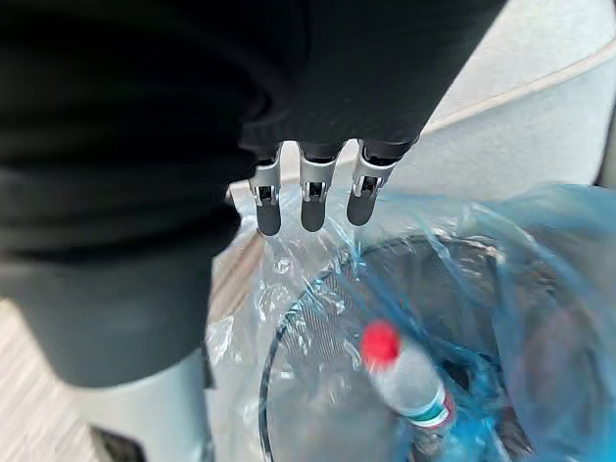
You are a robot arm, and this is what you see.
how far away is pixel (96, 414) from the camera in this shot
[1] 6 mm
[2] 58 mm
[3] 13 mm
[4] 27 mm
[2]
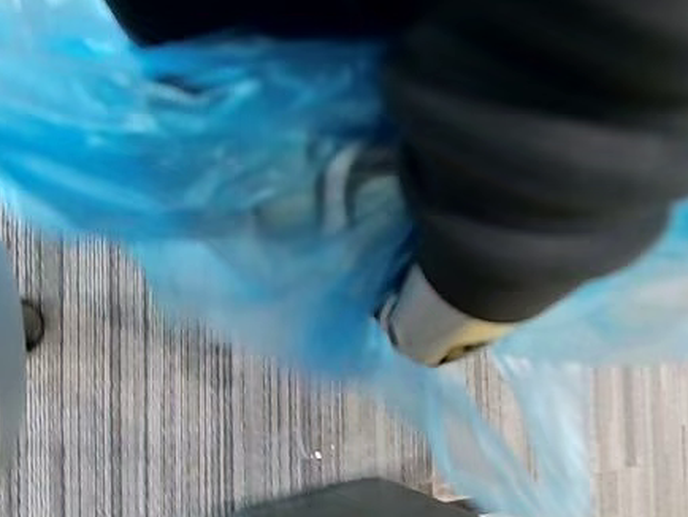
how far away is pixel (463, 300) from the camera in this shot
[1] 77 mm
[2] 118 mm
[1]
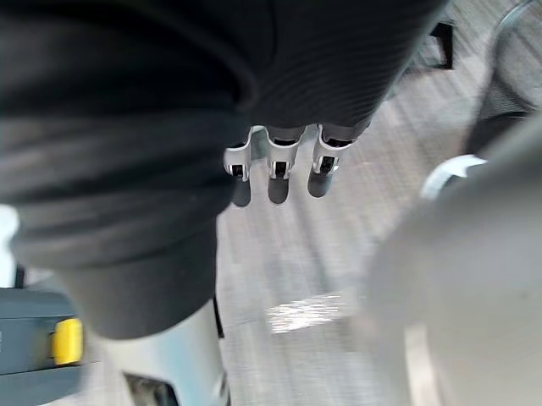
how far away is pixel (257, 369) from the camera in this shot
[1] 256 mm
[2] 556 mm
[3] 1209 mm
[2]
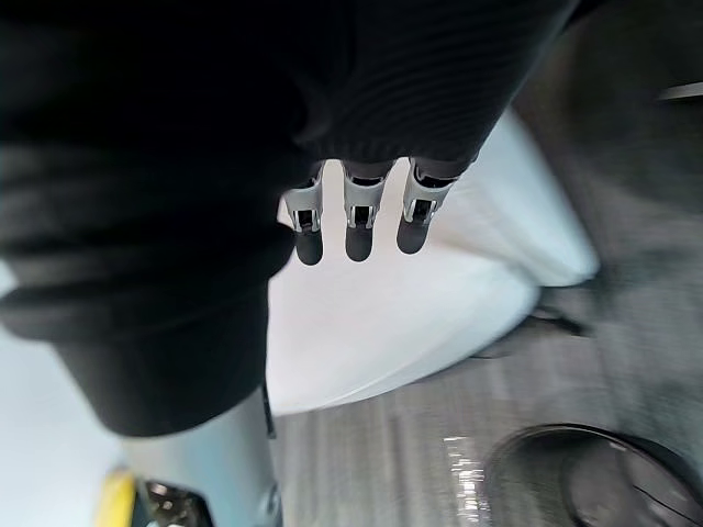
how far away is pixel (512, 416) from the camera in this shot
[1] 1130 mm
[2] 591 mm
[2]
